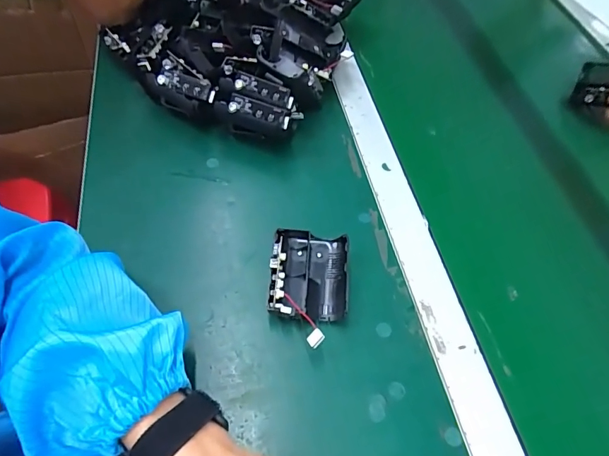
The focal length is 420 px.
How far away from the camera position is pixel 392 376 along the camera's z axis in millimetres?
350

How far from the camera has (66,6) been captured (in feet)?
3.092

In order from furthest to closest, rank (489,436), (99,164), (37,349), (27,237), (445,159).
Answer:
1. (445,159)
2. (99,164)
3. (489,436)
4. (27,237)
5. (37,349)

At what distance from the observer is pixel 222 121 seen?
46.7cm

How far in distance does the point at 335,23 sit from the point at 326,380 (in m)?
0.476

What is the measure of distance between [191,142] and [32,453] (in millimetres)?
327

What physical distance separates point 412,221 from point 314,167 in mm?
122

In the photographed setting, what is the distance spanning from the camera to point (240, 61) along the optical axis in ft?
1.558

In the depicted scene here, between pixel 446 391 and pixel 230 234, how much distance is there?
0.240 m

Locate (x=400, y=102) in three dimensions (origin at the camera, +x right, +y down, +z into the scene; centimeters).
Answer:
(16.7, -22.0, 74.0)

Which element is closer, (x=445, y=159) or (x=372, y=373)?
(x=372, y=373)

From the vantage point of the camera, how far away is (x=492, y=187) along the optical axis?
0.863 metres

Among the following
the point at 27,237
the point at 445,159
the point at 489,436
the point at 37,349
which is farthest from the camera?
the point at 445,159

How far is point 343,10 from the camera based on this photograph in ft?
1.878

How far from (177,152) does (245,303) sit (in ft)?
0.633

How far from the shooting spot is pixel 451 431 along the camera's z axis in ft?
1.083

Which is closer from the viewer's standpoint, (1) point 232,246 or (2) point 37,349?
(2) point 37,349

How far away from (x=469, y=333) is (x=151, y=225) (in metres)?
0.316

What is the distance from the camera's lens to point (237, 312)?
1.218 ft

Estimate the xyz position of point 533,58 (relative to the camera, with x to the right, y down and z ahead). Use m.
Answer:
(0.690, -0.511, 1.282)

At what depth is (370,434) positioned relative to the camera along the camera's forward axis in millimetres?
325

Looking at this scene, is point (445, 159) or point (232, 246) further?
point (445, 159)

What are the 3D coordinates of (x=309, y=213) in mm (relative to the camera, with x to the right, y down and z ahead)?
(5, -15, 438)
